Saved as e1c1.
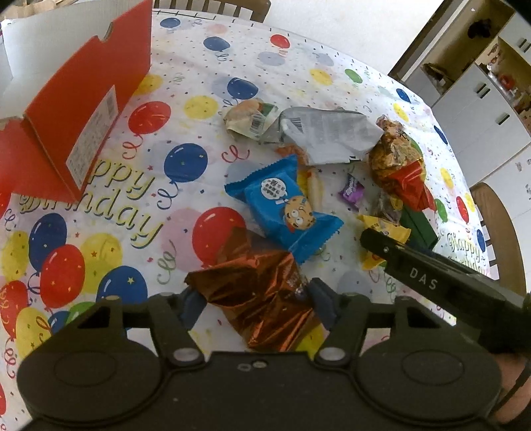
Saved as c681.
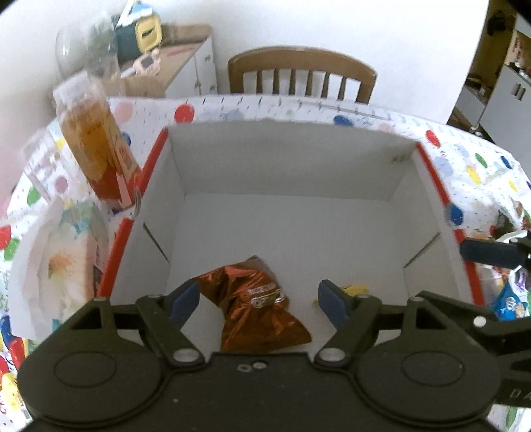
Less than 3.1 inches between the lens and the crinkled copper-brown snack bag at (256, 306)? Nope.
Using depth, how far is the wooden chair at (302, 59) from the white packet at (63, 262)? 29.2 inches.
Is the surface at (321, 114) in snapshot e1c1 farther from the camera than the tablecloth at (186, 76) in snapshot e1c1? Nope.
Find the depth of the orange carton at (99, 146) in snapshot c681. 8.6 inches.
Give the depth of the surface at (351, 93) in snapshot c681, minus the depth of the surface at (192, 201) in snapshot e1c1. 30.7 inches.
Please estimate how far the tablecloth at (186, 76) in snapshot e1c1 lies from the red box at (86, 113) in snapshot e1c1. 6.2 inches.
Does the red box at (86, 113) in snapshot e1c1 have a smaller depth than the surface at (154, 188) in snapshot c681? Yep.
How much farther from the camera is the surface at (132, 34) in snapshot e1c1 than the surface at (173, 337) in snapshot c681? 3.7 inches.
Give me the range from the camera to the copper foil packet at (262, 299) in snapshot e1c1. 4.8 inches.
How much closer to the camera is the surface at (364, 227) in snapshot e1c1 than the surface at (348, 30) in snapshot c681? 19.7 inches.
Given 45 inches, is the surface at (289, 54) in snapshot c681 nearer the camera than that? Yep.
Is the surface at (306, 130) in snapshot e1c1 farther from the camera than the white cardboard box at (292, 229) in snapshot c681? Nope.
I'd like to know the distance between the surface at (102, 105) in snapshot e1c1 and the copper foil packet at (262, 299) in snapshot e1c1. 8.0 inches.
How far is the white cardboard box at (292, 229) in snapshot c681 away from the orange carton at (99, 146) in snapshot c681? 9.3 inches.
